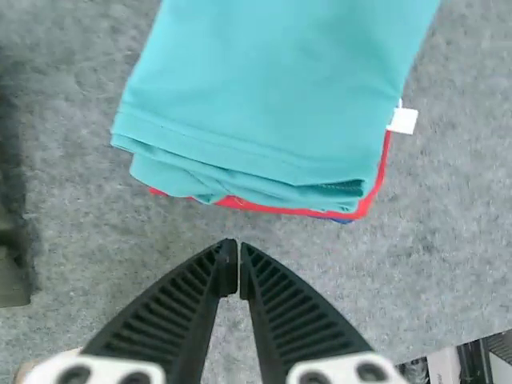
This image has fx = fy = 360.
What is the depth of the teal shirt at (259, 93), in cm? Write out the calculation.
Actual size: about 15.5 cm
Edges: (130, 76), (417, 115)
Apparent size = sqrt((417 - 130)^2 + (115 - 76)^2) = 290 px
Distance = focal length * actual size / apparent size = 360 * 15.5 / 290 = 19.2 cm
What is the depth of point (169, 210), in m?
0.27
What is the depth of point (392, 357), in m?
0.32
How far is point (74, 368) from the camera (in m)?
0.07
